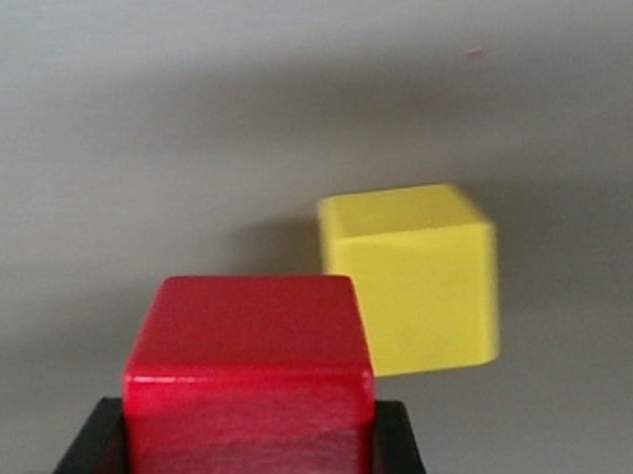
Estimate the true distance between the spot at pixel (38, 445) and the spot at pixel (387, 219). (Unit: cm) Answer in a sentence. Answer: My estimate is 17.0 centimeters.
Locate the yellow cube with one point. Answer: (411, 278)
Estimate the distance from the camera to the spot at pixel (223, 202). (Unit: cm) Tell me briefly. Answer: About 26.3 centimeters.
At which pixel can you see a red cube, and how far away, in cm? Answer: (249, 428), 15.0 centimeters
